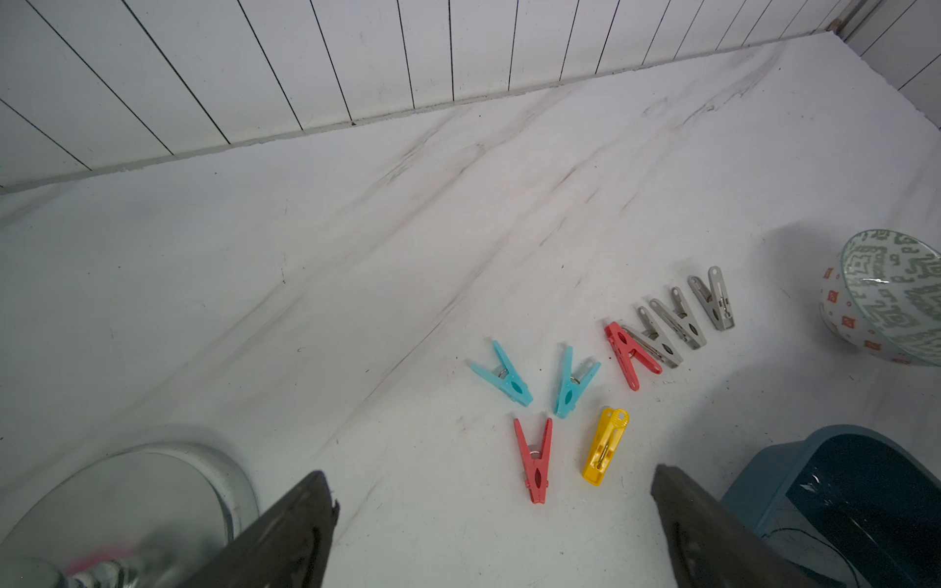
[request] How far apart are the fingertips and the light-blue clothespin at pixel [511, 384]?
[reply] 17.2 centimeters
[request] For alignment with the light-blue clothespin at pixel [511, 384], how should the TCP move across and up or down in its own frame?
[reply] Right by 2.1 centimeters, then down by 9.2 centimeters
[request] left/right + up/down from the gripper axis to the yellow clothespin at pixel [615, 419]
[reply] Right by 9.7 centimeters, then down by 10.1 centimeters
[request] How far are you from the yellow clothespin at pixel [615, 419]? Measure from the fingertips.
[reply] 18.3 centimeters
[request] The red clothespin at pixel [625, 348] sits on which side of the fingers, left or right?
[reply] Right
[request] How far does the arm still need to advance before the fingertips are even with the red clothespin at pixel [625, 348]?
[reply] 17.0 centimeters
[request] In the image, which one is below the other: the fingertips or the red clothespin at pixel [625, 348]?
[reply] The fingertips
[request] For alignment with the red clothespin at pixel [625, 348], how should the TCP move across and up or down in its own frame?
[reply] Right by 12.0 centimeters, then down by 7.8 centimeters
